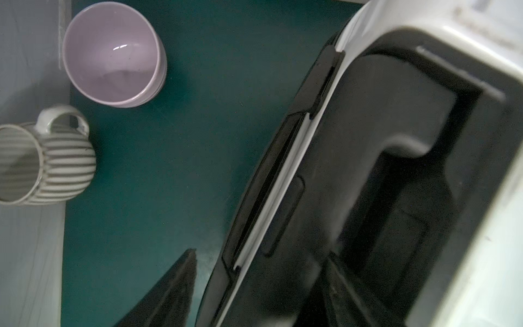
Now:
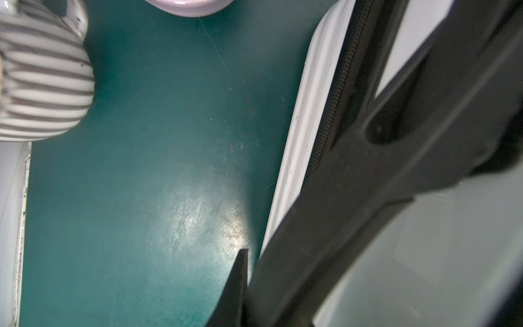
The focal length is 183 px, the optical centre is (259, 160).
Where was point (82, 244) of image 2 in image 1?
[98, 276]
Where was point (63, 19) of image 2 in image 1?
[76, 128]
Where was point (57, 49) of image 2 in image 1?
[71, 144]
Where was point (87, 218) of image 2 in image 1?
[99, 254]
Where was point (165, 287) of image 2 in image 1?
hidden
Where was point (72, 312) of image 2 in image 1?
out of view
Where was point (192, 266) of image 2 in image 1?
hidden
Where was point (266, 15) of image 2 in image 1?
[190, 88]
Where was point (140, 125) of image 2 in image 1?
[126, 177]
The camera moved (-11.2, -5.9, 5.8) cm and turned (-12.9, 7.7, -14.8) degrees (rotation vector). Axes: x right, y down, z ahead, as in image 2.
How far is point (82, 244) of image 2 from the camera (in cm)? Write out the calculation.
In image 1: (98, 276)
Lens distortion: small, but non-square pixels can throw off triangulation
Depth by eye ≈ 21.4 cm
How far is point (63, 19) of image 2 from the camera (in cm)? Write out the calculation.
In image 1: (76, 128)
Lens distortion: small, but non-square pixels can throw off triangulation
Depth by eye ≈ 14.7 cm
